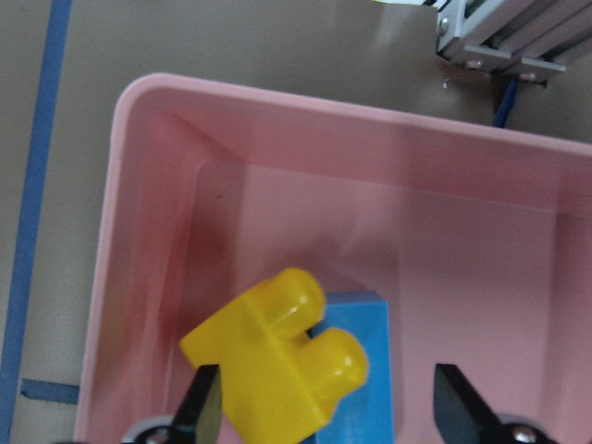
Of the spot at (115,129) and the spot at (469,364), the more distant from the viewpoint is the spot at (469,364).
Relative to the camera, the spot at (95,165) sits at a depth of 23.3 cm.
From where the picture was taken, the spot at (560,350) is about 25.3 cm away.
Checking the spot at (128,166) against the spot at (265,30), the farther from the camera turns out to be the spot at (265,30).
